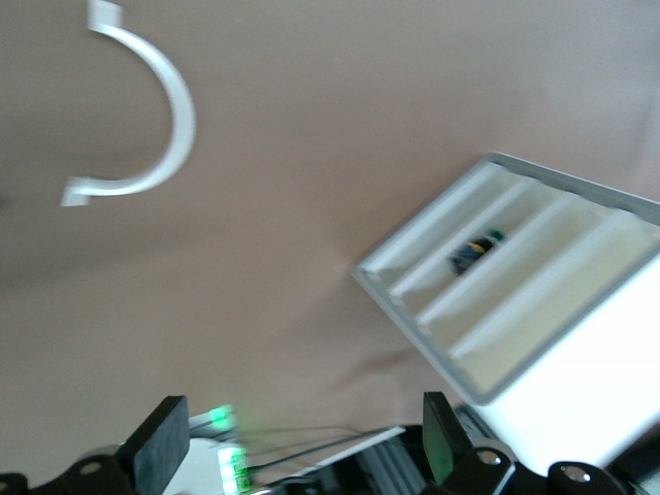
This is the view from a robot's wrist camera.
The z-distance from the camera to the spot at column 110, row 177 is 43.0cm.
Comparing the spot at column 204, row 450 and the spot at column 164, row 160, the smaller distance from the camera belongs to the spot at column 164, row 160.
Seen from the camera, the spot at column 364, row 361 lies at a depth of 74.5cm.
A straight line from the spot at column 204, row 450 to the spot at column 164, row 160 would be 46.8cm long.
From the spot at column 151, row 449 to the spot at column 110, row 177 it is 38.8cm.
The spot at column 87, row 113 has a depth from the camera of 39.4cm.
